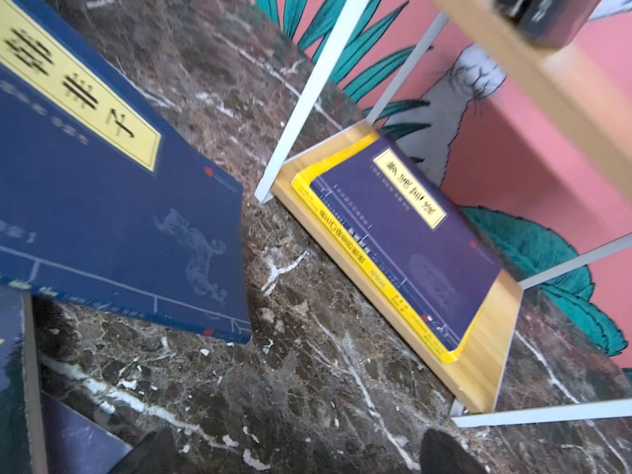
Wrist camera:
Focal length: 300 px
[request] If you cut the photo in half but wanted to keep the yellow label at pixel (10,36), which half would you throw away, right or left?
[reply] right
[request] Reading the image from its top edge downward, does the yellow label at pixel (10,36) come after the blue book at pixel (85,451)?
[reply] no
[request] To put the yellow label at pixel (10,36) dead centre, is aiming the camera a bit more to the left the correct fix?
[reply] yes
